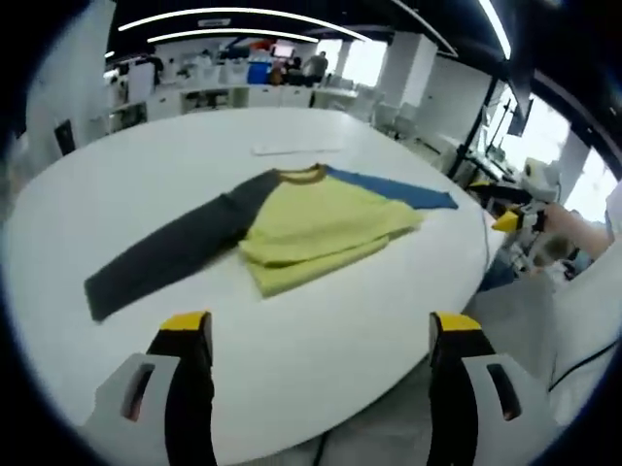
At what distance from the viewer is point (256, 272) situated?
0.862ft

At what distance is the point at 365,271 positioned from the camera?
31.1 centimetres

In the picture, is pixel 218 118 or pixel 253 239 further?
pixel 218 118

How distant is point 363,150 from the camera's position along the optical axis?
0.706 meters

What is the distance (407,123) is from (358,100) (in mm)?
1398

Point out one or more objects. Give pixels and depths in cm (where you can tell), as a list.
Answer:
- shirt (311, 228): 33.9 cm
- white table (126, 184)

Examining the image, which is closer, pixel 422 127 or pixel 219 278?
pixel 219 278

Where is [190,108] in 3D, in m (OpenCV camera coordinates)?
(-2.707, -2.504, 3.168)

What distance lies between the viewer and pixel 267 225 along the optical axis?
32.7 cm

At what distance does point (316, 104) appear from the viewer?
9.304ft

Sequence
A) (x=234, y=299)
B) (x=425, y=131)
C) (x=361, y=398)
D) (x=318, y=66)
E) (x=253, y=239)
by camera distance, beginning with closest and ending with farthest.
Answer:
(x=361, y=398), (x=234, y=299), (x=253, y=239), (x=318, y=66), (x=425, y=131)

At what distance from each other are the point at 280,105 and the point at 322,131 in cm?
177.0

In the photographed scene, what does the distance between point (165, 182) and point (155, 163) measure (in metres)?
0.132

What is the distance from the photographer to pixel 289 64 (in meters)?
3.712

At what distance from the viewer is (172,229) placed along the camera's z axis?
278 mm

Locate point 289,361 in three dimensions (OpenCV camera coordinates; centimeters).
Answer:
(-3.4, 14.9, 19.2)

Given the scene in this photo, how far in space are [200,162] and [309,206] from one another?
0.315m

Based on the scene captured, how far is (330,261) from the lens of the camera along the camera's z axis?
30.2 centimetres
